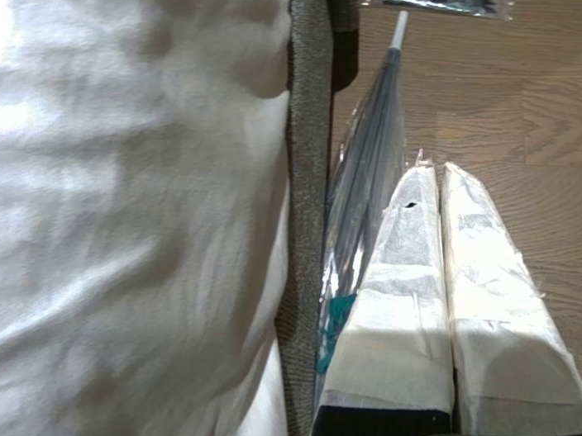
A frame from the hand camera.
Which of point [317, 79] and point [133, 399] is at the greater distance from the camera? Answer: Point [317, 79]
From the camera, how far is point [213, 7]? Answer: 24.6 centimetres
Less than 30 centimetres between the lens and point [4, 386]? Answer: Yep
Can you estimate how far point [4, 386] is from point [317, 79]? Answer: 41.7 centimetres
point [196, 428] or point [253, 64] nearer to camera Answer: Point [196, 428]
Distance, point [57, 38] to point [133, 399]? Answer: 11.5 centimetres
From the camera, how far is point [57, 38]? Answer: 16.5 centimetres
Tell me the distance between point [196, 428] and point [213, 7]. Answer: 18.1 centimetres
